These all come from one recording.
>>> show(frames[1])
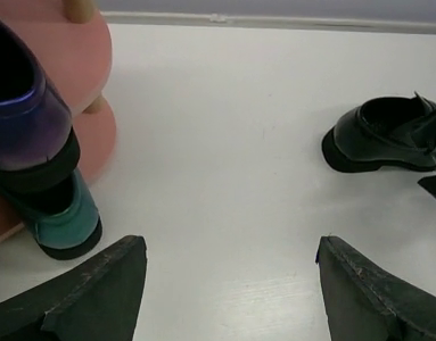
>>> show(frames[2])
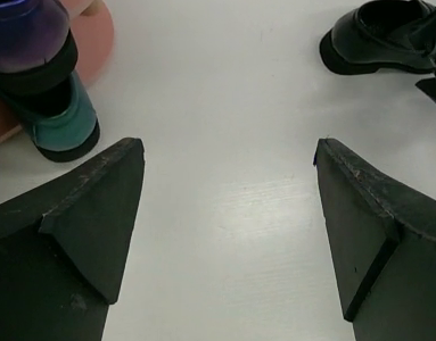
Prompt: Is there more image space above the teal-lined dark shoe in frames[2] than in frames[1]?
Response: no

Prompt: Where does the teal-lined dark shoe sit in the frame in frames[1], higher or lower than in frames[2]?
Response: lower

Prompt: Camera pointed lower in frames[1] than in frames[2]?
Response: no

